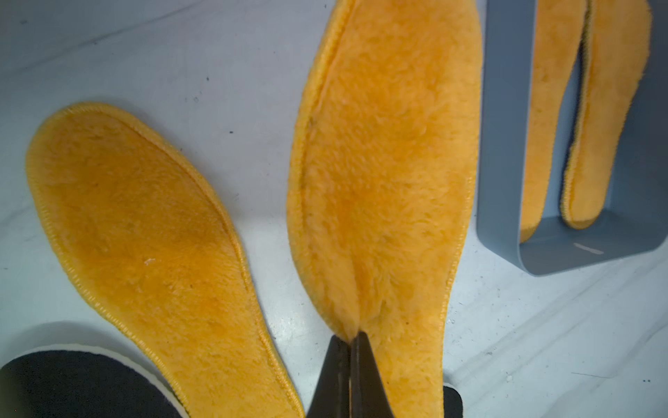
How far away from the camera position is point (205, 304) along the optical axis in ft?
0.45

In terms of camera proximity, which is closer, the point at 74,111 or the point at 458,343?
the point at 74,111

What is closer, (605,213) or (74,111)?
(74,111)

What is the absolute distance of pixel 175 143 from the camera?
0.13 m

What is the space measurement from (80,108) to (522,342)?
36.9 centimetres

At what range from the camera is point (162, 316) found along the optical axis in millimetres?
131

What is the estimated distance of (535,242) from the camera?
0.21 metres

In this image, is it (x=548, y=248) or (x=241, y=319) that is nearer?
(x=241, y=319)

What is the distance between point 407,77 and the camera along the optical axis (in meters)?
0.12

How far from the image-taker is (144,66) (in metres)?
0.12

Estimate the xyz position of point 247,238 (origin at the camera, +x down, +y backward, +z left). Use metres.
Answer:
(0.017, -0.145, 0.059)

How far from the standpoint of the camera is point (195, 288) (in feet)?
0.44

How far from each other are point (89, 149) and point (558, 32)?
11.82 inches

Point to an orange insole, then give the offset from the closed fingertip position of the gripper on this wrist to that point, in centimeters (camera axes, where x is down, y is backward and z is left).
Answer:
[137,225], offset (-4.3, -2.8, 10.8)

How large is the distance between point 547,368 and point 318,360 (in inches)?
10.21

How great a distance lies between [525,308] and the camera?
8.98 inches

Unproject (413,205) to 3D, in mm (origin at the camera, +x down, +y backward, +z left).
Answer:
(-2, -129, -39)

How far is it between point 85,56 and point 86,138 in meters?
0.04
